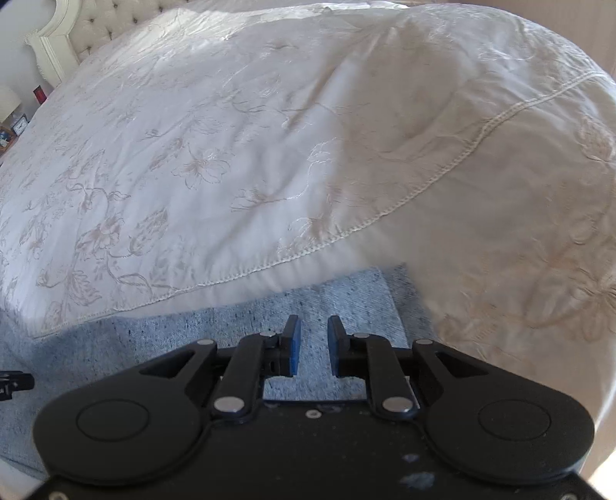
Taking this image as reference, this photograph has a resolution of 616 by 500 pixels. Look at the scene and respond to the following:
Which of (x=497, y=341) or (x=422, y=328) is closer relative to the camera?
(x=497, y=341)

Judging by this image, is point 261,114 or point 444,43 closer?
point 444,43

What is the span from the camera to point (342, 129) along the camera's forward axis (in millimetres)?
316

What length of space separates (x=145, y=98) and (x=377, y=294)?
61.3cm

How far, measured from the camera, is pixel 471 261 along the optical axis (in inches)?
7.08

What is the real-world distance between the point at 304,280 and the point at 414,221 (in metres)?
0.101

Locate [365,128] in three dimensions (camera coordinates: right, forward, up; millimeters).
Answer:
(56, 302, 141)

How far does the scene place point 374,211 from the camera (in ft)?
0.804

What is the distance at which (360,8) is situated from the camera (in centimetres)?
58.1

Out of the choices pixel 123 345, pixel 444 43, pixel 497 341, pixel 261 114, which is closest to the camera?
pixel 497 341

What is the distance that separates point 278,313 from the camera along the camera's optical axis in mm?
210

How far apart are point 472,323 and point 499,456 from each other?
0.148 m

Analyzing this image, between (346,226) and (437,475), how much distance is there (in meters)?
0.220

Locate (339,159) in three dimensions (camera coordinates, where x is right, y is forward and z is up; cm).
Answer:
(2.4, 29.2, 9.8)

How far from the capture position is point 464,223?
0.630 feet

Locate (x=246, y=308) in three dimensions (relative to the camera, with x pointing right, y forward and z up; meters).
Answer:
(-0.055, 0.218, -0.044)

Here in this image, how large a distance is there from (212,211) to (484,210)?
0.831 feet

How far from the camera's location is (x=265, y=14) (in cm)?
75.4

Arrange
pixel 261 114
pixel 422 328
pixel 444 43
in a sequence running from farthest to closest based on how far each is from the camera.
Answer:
pixel 261 114
pixel 444 43
pixel 422 328

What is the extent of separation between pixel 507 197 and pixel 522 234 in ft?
0.101

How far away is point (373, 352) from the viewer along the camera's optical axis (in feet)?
0.272

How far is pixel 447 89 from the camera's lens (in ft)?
0.755

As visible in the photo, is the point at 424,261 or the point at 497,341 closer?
the point at 497,341
